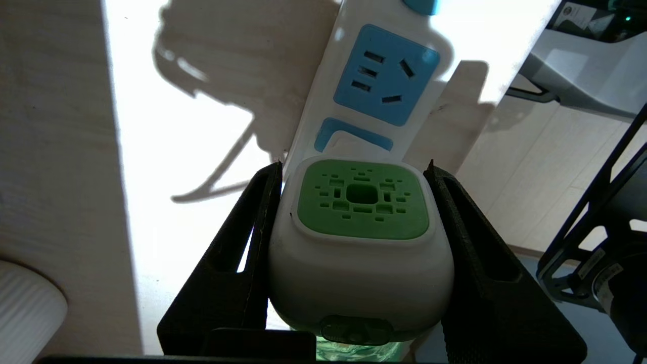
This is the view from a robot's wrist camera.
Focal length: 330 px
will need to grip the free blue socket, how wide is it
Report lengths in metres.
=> 0.041
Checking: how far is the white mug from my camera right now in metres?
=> 0.258
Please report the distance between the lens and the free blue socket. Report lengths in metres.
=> 0.160
